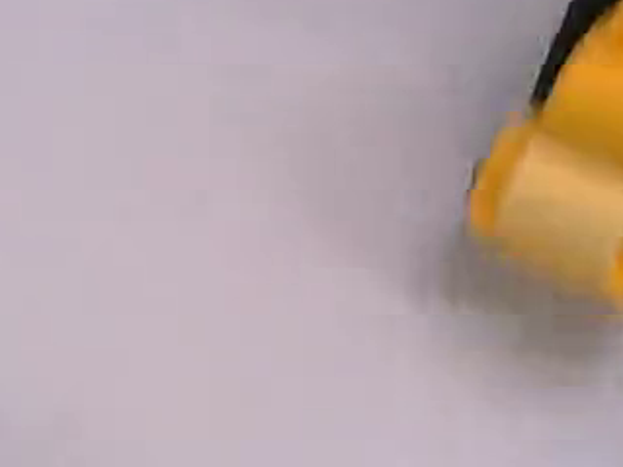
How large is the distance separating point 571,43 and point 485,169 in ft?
0.19

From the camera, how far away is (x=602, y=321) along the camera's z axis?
0.842 ft

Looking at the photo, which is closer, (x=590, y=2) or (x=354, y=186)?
(x=590, y=2)

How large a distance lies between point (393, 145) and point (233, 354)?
0.11 m

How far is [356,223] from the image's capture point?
275 mm

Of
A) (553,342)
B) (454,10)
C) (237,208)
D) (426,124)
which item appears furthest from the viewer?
(454,10)

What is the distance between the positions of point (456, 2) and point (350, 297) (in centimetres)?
17.2

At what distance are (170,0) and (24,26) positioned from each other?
6.8cm

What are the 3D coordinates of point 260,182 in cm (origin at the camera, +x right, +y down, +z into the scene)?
(-1.9, -1.9, 28.5)

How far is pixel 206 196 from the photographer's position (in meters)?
0.28

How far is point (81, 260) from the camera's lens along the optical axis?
0.26 metres

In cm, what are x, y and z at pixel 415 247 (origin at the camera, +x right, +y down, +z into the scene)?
(3.5, 0.5, 27.0)

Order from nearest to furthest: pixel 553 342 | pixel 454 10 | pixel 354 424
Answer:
pixel 354 424 → pixel 553 342 → pixel 454 10

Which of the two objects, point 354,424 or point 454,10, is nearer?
point 354,424

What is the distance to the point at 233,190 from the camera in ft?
0.92

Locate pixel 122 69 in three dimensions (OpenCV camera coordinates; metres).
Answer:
(-0.081, -0.070, 0.320)

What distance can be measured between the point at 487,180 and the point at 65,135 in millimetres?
166

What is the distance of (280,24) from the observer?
1.125 feet

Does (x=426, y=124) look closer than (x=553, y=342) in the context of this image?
No

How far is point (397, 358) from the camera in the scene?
0.24m

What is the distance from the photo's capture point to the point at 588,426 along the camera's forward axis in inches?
9.17

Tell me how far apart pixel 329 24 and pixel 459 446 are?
198mm

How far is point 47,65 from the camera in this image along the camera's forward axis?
319mm
